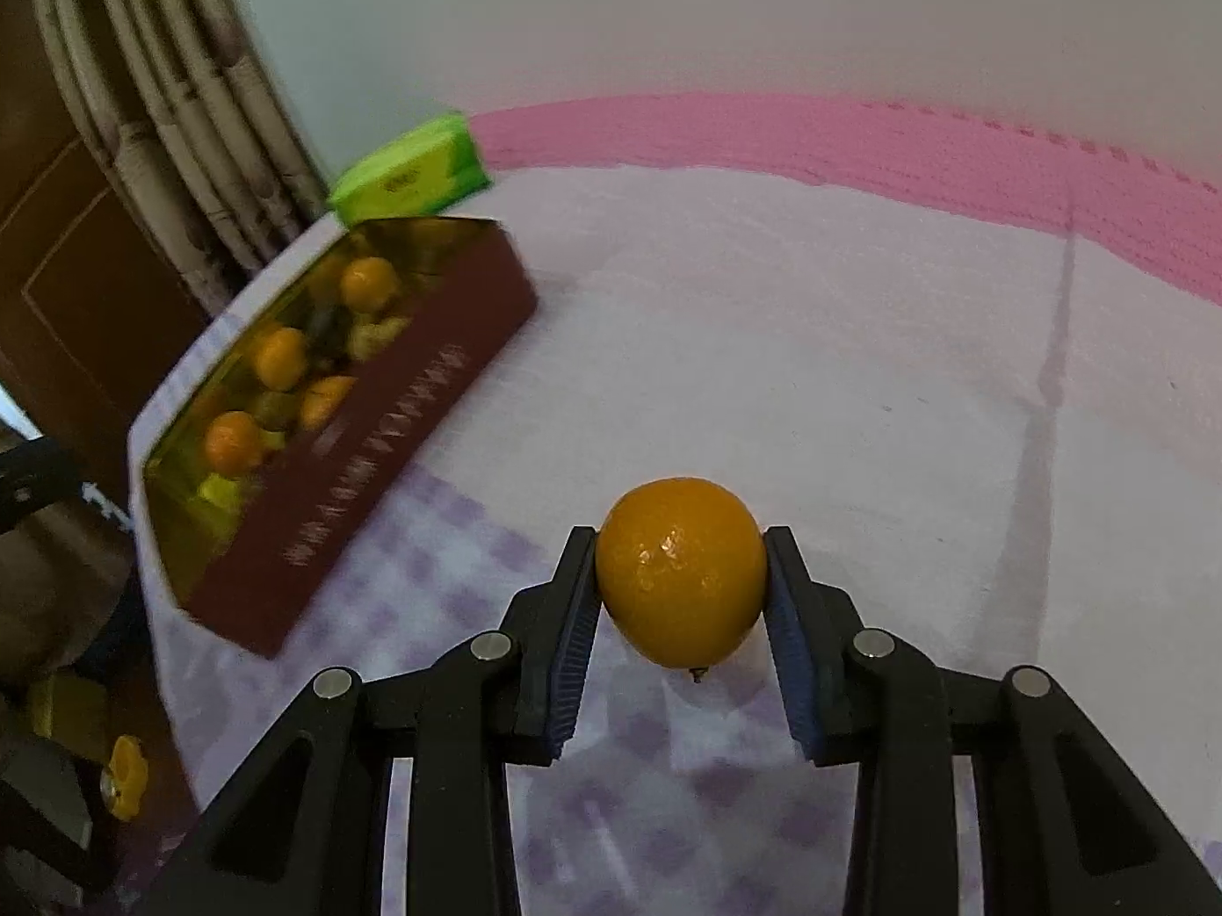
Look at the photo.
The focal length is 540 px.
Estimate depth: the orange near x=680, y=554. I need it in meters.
approximately 0.098 meters
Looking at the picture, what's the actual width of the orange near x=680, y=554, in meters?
approximately 0.034 meters
